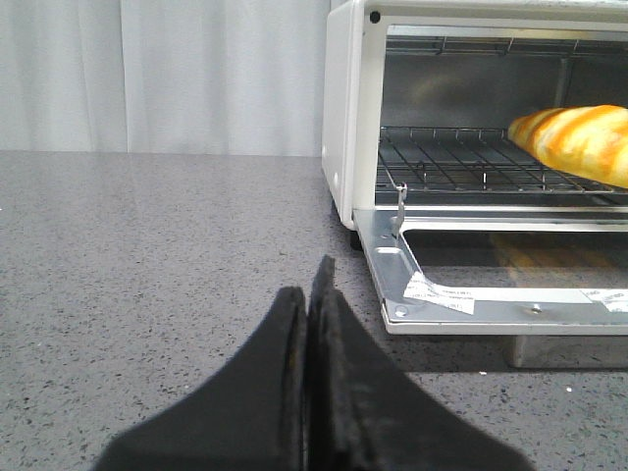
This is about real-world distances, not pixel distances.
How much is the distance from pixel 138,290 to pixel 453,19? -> Approx. 0.292 m
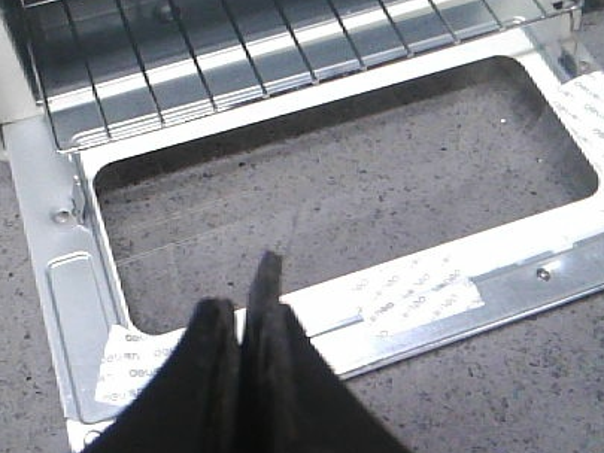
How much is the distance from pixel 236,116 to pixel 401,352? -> Approx. 0.131 m
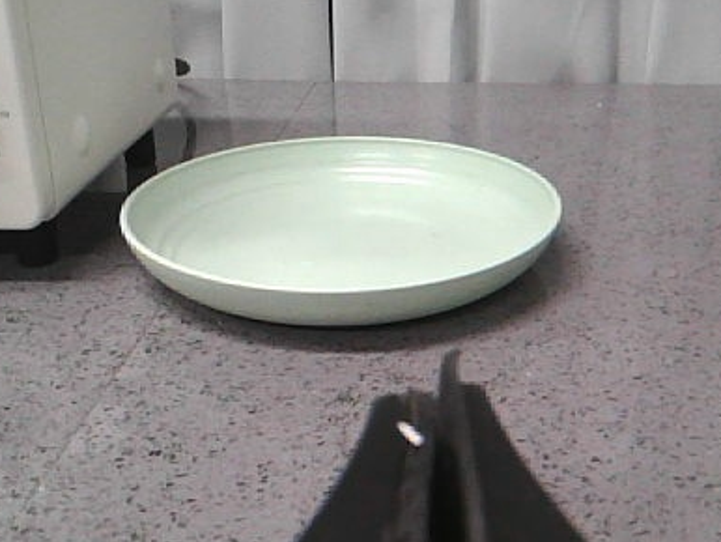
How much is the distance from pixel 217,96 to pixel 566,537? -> Approx. 0.678 m
